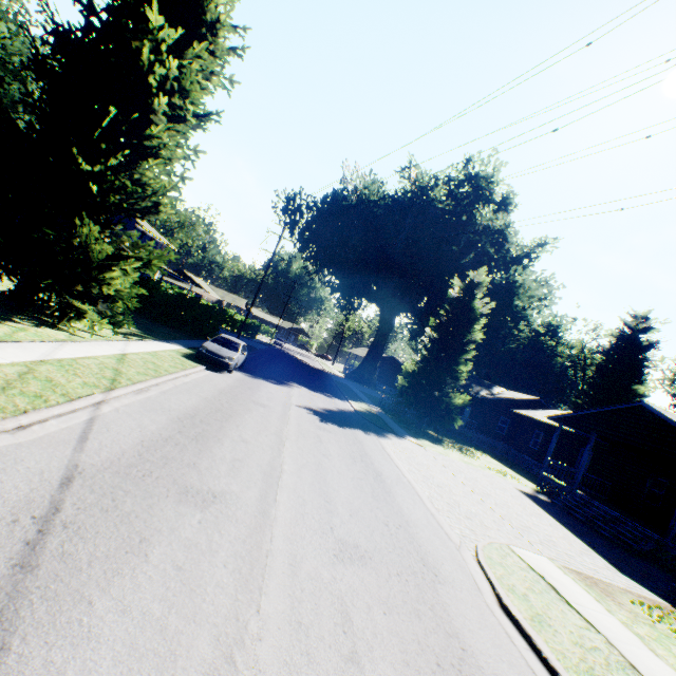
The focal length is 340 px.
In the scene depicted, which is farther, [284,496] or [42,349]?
[42,349]

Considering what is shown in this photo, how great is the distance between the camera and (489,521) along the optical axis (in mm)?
10516

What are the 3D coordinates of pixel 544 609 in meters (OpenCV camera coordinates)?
(3.87, 5.10, 6.33)

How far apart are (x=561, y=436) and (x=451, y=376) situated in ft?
35.0

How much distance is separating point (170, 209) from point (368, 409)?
17.9 m

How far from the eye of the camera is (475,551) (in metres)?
7.84

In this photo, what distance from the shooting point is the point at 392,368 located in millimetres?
63375

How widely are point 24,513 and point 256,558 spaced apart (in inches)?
109

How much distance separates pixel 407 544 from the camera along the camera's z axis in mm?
6867

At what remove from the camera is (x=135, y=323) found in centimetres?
2067

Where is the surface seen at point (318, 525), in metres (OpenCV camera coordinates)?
(-0.36, 3.45, 6.21)

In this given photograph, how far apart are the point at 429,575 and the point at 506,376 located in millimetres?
53735

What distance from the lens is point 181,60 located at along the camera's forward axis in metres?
13.5

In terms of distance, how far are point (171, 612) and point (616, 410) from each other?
74.5 ft

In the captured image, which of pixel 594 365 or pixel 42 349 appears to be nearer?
pixel 42 349

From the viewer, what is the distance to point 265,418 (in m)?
11.8

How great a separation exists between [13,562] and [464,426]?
115ft

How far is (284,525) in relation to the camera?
576 centimetres

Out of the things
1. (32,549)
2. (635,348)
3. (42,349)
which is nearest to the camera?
(32,549)

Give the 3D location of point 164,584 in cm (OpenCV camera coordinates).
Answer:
(-189, 268, 367)

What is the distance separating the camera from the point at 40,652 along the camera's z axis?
2.64 m

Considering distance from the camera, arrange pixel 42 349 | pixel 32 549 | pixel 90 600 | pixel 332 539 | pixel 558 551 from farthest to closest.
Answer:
pixel 558 551 → pixel 42 349 → pixel 332 539 → pixel 32 549 → pixel 90 600

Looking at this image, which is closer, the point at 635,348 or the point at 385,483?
the point at 385,483
